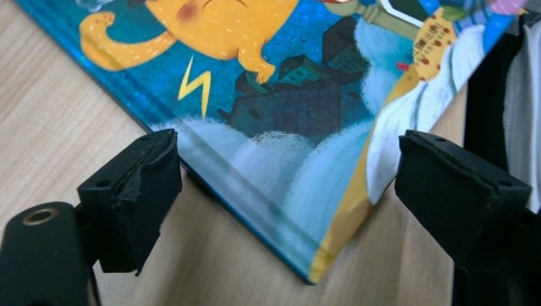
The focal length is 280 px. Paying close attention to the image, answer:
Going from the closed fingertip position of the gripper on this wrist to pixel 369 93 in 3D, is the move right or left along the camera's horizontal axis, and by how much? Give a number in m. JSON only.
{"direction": "right", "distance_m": 0.035}

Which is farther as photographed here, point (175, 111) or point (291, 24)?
point (291, 24)

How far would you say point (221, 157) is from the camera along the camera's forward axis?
9.7 cm

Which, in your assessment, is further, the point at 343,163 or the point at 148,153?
the point at 343,163

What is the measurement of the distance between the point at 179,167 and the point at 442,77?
0.114 metres

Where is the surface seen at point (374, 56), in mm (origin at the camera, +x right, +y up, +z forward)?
(45, 42, 119)

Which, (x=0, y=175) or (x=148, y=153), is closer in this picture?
(x=148, y=153)

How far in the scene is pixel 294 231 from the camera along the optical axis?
96 mm

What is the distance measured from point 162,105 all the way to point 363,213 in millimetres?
82

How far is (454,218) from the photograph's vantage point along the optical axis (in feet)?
0.230

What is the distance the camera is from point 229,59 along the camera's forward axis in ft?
0.367

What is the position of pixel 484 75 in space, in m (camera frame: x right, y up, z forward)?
(0.143, 0.052, 0.184)

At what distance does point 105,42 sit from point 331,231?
0.390 ft

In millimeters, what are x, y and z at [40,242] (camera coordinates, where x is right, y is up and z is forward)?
(-41, -16, 49)

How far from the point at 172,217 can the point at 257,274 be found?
35 mm

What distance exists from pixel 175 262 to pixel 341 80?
9.1cm

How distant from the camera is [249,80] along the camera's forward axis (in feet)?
0.356

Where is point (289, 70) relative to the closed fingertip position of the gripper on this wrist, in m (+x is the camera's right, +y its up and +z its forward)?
(0.003, 0.029, 0.004)

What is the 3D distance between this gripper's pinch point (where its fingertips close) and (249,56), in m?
0.038

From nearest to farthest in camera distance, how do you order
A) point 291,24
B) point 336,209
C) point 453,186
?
1. point 453,186
2. point 336,209
3. point 291,24

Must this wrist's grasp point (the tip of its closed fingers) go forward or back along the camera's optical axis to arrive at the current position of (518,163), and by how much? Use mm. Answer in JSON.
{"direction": "forward", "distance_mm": 51}

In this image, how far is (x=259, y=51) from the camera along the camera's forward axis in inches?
4.53

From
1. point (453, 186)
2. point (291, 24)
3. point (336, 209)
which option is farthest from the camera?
point (291, 24)

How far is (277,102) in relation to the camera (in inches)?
4.16

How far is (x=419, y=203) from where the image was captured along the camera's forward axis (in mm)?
83

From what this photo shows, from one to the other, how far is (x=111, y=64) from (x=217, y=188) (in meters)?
0.071

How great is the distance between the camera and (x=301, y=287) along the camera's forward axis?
92mm
